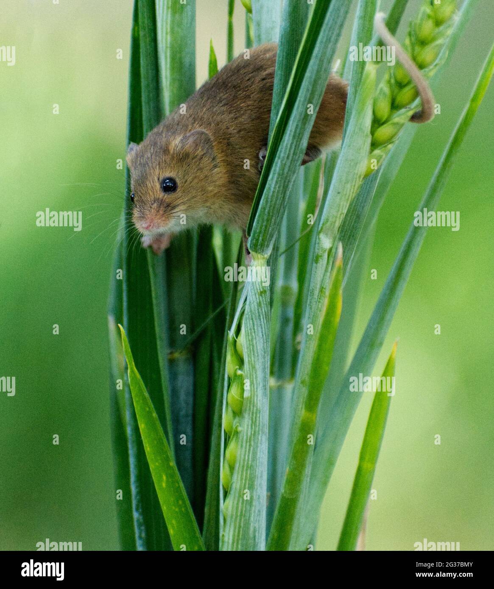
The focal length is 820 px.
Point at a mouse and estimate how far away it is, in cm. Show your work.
Position in the image: (230, 145)
Endpoints: (134, 204), (398, 43)
Size in the image = √((398 - 134)² + (204 - 43)²) = 309 px
Real size ≈ 7.4 cm
Depth = focal length × real size / size in the image = 820 × 7.4 / 309 = 19.6 cm
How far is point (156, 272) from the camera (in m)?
0.169
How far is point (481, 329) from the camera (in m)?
0.260
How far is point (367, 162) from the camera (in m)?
0.137
